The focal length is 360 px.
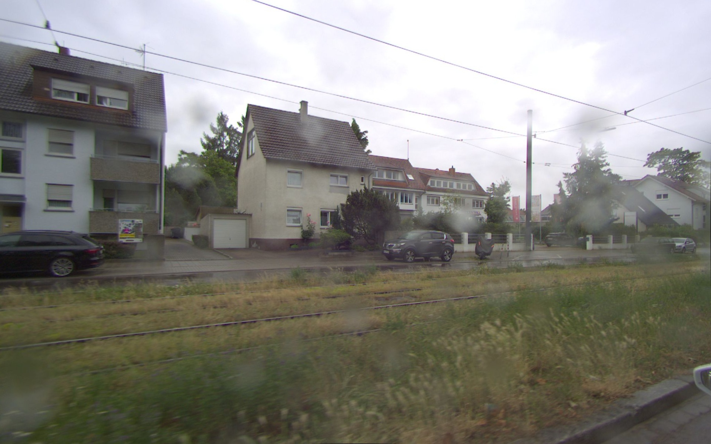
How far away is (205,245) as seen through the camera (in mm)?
26070

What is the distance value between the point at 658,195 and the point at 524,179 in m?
47.5

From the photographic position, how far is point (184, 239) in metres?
36.3

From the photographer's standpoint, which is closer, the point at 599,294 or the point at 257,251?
the point at 599,294

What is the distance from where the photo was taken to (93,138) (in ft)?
67.5

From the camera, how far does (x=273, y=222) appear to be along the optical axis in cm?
2490

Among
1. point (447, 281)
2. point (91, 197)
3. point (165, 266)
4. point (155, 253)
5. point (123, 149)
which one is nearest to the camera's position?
point (447, 281)

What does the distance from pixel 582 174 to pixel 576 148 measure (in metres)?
2.75

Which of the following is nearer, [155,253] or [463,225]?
[155,253]

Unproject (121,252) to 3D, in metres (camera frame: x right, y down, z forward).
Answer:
(-10.54, 1.18, 16.22)

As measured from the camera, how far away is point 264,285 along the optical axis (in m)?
9.91

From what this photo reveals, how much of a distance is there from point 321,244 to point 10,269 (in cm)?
1348

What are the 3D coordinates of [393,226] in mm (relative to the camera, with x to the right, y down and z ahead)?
(2295, 88, 23957)

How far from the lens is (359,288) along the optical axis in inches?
381

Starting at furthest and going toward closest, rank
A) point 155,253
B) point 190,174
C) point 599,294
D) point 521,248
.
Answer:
1. point 190,174
2. point 521,248
3. point 155,253
4. point 599,294

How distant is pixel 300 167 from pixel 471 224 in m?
13.6

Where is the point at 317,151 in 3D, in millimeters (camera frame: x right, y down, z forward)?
(-3036, -5315, 27406)

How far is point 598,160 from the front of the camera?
4058 centimetres

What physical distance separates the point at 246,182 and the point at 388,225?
485 inches

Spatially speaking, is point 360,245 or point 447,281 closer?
point 447,281

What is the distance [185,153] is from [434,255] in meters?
53.7

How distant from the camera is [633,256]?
20.7m

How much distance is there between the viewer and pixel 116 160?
779 inches
